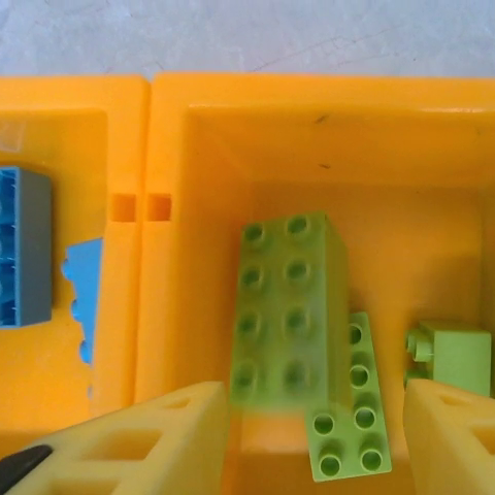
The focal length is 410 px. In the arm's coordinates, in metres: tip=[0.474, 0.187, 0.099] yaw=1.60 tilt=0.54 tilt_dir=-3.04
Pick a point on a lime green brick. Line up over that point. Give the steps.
Lime green brick: at (290, 350)
Spot straight below the gripper: (317, 372)
Offset right in the image: about -0.009 m
Offset up in the image: about 0.006 m
Image right, in the arm's axes = (cos(yaw), sin(yaw)) = (cos(1.60), sin(1.60)) = (-0.029, 1.000)
Image up, in the arm's axes = (-sin(yaw), cos(yaw)) = (-1.000, -0.029)
Move = offset right * image right + offset up * image up = -0.009 * (-0.029, 1.000) + 0.006 * (-1.000, -0.029) = (-0.006, -0.009) m
New position = tip + move = (0.474, 0.187) + (-0.006, -0.009) = (0.468, 0.178) m
Length of the move = sqrt((-0.006)^2 + (-0.009)^2) = 0.011 m
Lined up already (within 0.02 m)? 0.011 < 0.02, so yes
